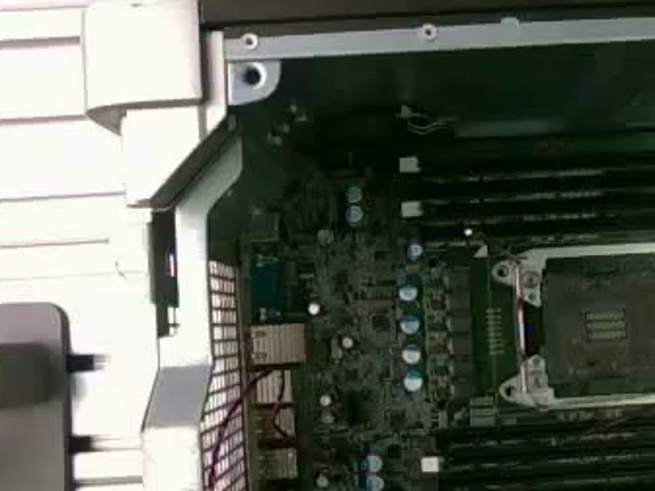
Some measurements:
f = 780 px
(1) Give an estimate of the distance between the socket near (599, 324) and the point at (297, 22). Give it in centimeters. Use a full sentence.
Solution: Going straight from the socket near (599, 324) to the point at (297, 22) covers 20.7 cm.
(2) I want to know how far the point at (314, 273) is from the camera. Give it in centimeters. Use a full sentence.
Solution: From where the picture was taken, the point at (314, 273) is about 36.6 cm away.
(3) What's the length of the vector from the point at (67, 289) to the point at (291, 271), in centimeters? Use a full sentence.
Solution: As the crow flies, the point at (67, 289) to the point at (291, 271) is 11.6 cm.
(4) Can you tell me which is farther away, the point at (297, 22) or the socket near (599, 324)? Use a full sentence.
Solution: Between the point at (297, 22) and the socket near (599, 324), the more distant from the lens is the socket near (599, 324).
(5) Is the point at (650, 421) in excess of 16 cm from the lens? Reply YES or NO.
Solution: YES
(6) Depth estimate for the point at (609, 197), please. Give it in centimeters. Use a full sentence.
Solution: The range from the camera to the point at (609, 197) is 35.1 cm.
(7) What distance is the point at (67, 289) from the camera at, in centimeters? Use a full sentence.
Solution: The distance between the lens and the point at (67, 289) is 40.0 cm.
